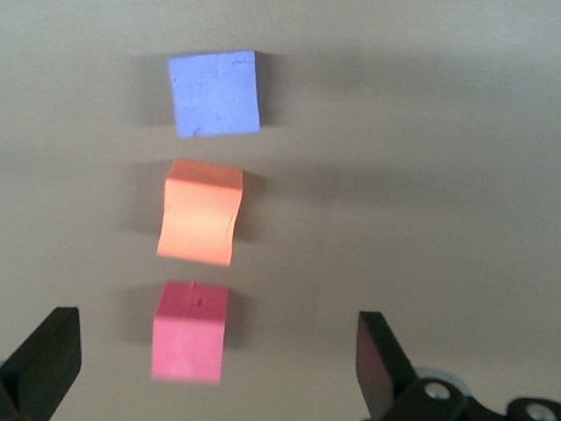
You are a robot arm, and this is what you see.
<question>I need the approach-axis distance from the fingertips to the pinkish-red block located at column 190, row 319. In centimetres, please.</question>
<answer>22.2</answer>
<question>Right or left: which way to slide the gripper toward the purple-blue block located at column 214, row 85?</question>
<answer>left</answer>
<question>how far left right up down to get on the orange block located at column 203, row 192
In centimetres, please.</question>
<answer>2.5 left and 2.0 up</answer>
<question>Going by the picture from the wrist, should the gripper shift up or shift down to point at the purple-blue block located at column 214, row 85?</question>
<answer>up</answer>
